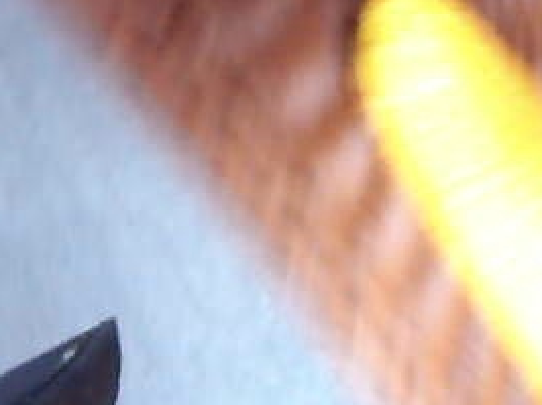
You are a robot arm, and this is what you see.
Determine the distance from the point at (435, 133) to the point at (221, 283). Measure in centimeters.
The vector from the point at (435, 133) to the point at (221, 283) has a length of 14.8 centimeters.
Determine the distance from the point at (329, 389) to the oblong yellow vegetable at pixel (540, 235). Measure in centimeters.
The vector from the point at (329, 389) to the oblong yellow vegetable at pixel (540, 235) has a length of 14.8 centimeters.
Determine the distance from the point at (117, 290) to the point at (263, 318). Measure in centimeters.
The vector from the point at (117, 290) to the point at (263, 318) has a length of 5.9 centimeters.
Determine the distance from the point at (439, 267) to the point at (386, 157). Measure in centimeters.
The vector from the point at (439, 267) to the point at (386, 157) has a length of 3.7 centimeters.
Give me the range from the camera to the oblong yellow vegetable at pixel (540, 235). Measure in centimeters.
The oblong yellow vegetable at pixel (540, 235) lies at roughly 26.9 centimeters from the camera.
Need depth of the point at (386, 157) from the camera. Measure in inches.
The z-distance from the camera to the point at (386, 157) is 10.8 inches.
